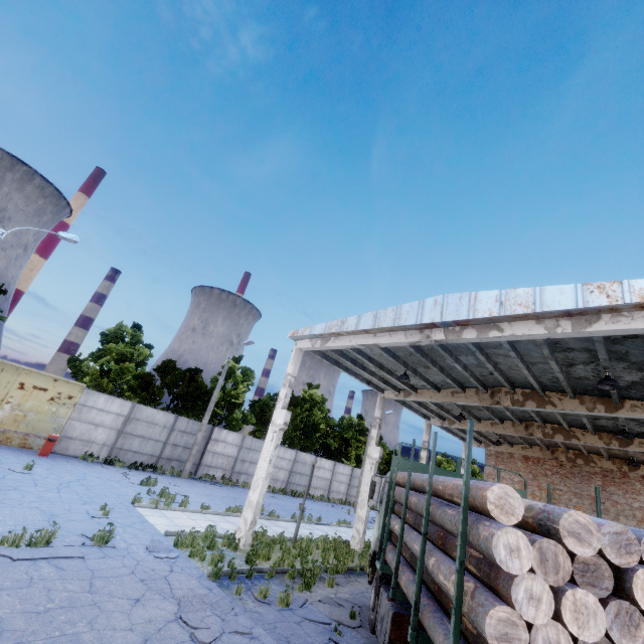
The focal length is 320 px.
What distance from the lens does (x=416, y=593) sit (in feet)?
13.7

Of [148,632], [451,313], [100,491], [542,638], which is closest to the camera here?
[542,638]

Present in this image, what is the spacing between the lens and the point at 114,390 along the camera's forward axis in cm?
2750

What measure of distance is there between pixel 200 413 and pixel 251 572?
19.4 metres

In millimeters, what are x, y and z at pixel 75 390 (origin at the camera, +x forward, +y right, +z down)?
(19047, -14553, 4077)

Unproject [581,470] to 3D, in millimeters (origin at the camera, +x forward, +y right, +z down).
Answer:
(21875, 17603, 10083)

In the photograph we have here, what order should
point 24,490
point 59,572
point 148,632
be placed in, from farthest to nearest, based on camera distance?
point 24,490 > point 59,572 > point 148,632

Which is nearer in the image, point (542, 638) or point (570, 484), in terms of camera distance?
point (542, 638)

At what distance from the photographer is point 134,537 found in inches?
375

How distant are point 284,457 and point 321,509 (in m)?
5.59

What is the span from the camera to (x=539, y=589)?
2.66 metres

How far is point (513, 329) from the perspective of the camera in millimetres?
8516

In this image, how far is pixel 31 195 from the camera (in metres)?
70.6

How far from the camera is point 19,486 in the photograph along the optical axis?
11148 millimetres

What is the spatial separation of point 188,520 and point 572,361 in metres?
15.1

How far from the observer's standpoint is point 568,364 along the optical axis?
10.8 m

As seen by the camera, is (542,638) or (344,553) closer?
(542,638)

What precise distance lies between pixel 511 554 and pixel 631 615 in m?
0.98

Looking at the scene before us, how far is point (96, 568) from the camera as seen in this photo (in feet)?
23.7

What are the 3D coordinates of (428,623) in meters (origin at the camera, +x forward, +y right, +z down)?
(3.83, 1.26, 3.59)

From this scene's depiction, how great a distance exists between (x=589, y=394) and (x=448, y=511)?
40.2 ft

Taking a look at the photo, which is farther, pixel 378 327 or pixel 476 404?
pixel 476 404

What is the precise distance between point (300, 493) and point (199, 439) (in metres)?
11.6
